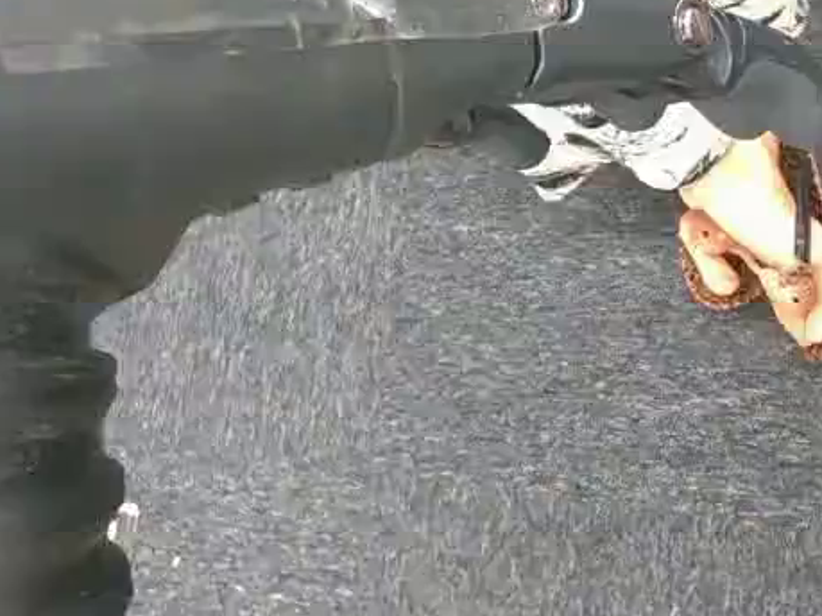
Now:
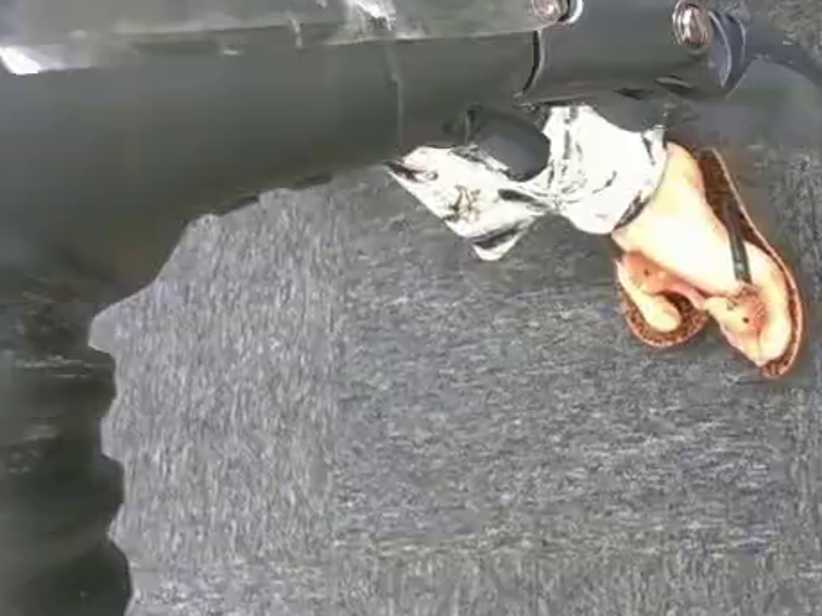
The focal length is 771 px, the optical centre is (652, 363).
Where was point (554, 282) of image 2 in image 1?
[615, 226]
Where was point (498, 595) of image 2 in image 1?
[528, 530]
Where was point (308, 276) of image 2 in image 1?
[373, 192]
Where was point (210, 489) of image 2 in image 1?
[264, 391]
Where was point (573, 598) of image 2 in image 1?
[601, 544]
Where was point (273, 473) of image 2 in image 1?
[324, 383]
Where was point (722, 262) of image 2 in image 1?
[784, 234]
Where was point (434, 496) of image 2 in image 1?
[475, 426]
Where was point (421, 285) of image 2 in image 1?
[482, 214]
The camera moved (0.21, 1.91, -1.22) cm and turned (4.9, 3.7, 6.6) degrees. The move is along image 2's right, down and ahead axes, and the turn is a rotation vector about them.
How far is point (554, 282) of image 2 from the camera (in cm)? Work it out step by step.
In image 1: (615, 226)
Lens distortion: small
With the camera's turn undone = (615, 226) rotated by (-4.9, -3.7, -6.6) degrees = (554, 300)
Disparity in y = 300 - 282 = 18 px
Pixels from centre = 300 - 363 = -63 px
Depth = (focal length * move down - pixels from centre * move ahead) / disparity = (771 * 1.91 - (-63) * (-1.22)) / 18 = (1472.61 - 76.86) / 18 = 1395.75 / 18 = 77.5 cm
